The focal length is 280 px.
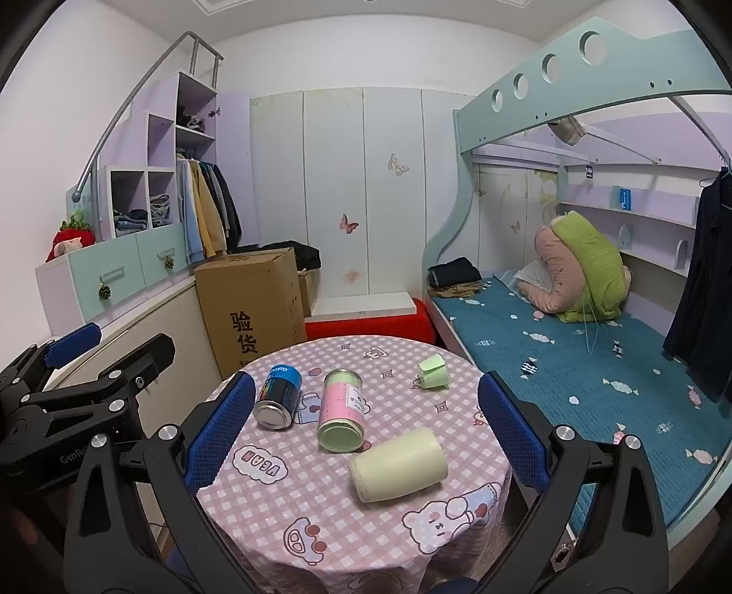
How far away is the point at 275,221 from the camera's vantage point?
1.794 m

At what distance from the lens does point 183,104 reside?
4.249 ft

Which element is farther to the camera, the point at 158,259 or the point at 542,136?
the point at 542,136

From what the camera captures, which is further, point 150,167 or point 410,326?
point 410,326

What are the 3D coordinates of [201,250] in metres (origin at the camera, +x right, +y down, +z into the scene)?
(-0.850, -0.226, 1.265)

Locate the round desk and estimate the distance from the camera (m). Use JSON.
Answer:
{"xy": [293, 512], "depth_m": 0.266}

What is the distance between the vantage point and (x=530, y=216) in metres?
1.825

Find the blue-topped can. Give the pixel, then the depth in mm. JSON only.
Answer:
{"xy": [278, 396], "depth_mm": 411}

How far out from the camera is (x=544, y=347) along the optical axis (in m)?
1.061

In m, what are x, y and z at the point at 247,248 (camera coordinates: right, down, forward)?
(-0.799, -0.310, 1.761)

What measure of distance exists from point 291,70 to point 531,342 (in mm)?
2216

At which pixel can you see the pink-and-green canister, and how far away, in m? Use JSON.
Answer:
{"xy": [343, 414], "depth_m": 0.364}

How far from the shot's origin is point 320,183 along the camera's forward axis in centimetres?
173.5

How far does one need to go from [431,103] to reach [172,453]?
2.097 m

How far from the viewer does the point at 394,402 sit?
47.5cm

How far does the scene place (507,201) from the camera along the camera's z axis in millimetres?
1790

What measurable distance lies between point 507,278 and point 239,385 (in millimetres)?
2055

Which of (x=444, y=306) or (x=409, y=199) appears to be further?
(x=409, y=199)

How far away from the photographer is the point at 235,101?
142.6 centimetres

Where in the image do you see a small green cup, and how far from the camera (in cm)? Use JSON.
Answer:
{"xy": [433, 371], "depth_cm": 47.8}

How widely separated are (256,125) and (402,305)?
157.8 centimetres
